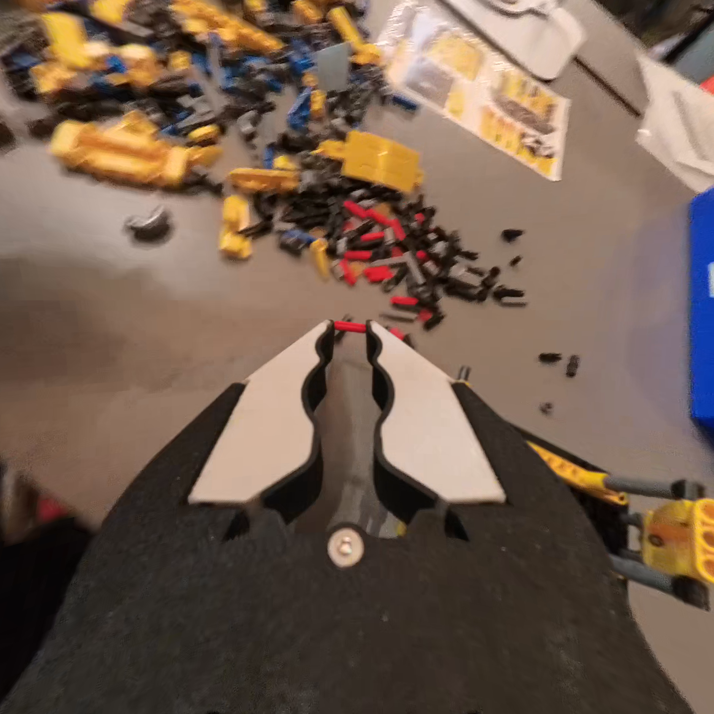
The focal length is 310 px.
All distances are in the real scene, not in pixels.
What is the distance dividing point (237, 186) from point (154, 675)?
0.199 metres

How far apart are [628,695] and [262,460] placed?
0.220 feet

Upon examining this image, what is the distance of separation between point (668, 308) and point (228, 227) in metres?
0.359

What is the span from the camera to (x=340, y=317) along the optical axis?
0.176 m

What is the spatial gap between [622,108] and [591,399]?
1.215 ft

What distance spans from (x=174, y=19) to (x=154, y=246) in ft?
0.502

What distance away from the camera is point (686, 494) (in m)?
0.109

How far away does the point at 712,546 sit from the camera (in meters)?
0.094

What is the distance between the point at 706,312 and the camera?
262mm

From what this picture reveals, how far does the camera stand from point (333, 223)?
18.6 centimetres

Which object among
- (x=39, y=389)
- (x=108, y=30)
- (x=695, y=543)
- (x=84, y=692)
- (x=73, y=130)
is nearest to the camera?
(x=84, y=692)

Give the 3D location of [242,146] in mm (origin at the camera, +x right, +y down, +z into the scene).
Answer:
(-71, -130, 188)

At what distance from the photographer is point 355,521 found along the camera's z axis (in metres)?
0.148

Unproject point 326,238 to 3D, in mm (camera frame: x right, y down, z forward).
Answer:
(-19, -72, 185)

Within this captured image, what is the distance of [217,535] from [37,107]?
0.776ft

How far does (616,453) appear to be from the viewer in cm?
20.8

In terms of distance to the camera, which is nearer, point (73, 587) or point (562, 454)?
point (73, 587)

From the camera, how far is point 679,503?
108mm

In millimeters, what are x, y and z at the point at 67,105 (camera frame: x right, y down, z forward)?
(-149, -129, 155)

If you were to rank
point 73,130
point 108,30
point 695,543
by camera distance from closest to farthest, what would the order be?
point 695,543 < point 73,130 < point 108,30

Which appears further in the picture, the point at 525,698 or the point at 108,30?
the point at 108,30

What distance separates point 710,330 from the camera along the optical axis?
25.2 cm
